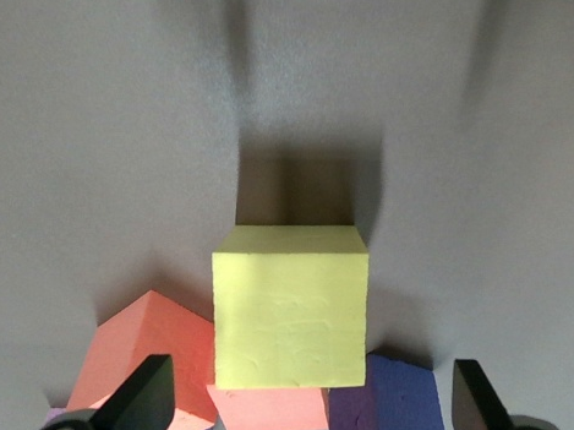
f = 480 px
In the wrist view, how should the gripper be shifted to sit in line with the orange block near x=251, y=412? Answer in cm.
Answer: Left: 4.1 cm; down: 6.2 cm.
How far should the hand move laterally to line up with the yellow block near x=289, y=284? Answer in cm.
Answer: Left: 1.2 cm.
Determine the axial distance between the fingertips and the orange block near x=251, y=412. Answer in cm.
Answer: 9.2 cm.
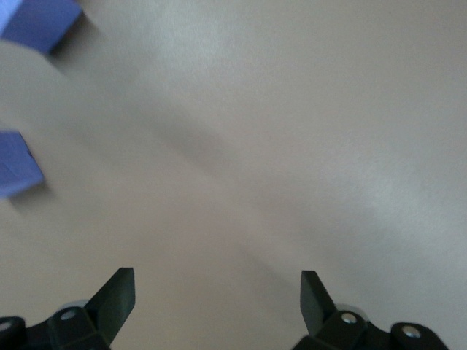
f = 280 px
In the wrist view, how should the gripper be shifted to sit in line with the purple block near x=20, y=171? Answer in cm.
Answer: Left: 22.2 cm; up: 5.7 cm.
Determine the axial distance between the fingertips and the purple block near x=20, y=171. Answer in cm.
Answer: 14.2 cm.
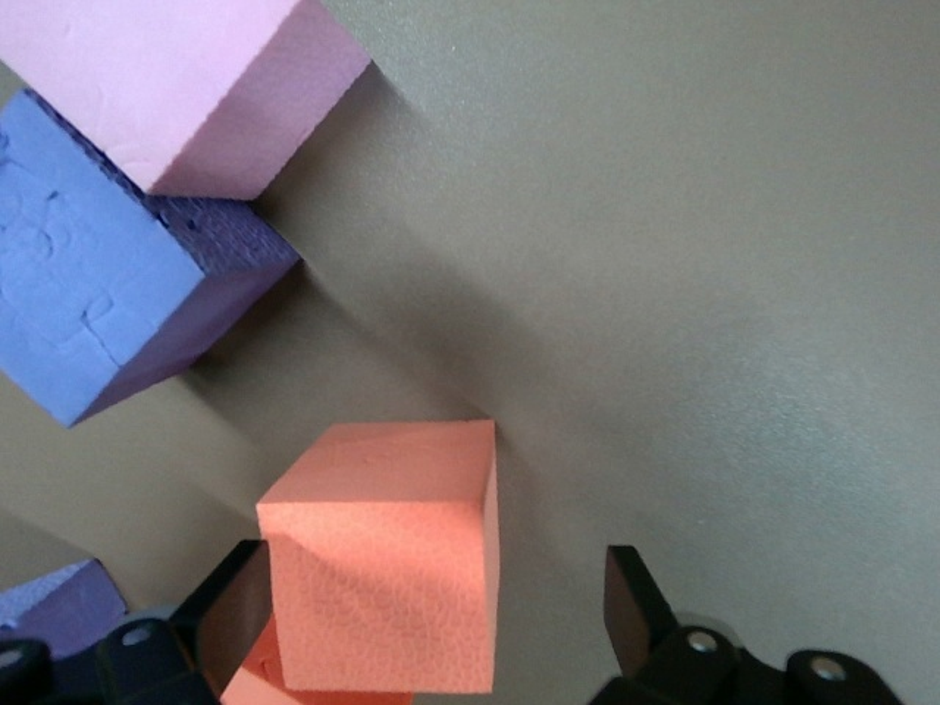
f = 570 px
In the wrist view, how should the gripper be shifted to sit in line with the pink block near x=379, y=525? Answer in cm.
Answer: Left: 1.4 cm; up: 2.1 cm.
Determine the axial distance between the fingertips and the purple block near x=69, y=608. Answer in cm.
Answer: 4.4 cm.
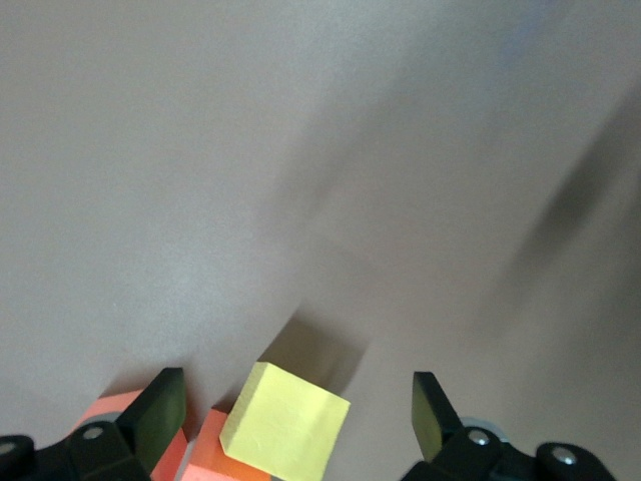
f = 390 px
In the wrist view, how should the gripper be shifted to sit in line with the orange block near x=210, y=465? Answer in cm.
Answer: Left: 6.8 cm; down: 10.0 cm.
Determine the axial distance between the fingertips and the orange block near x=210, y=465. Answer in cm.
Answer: 9.5 cm.
